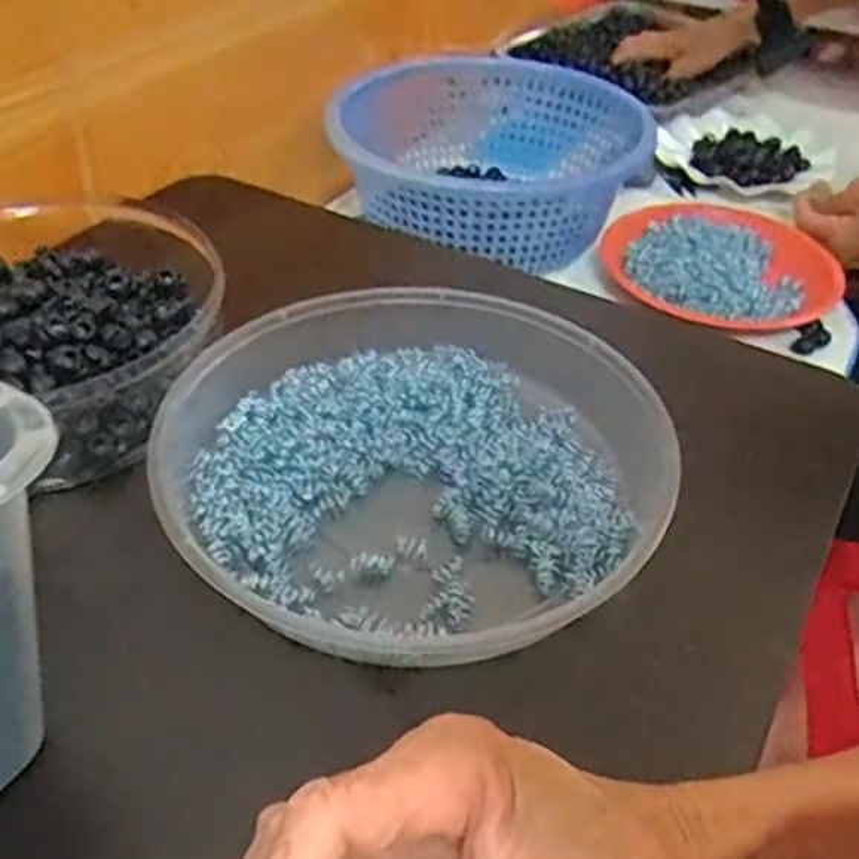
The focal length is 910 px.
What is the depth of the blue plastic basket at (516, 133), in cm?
80.1
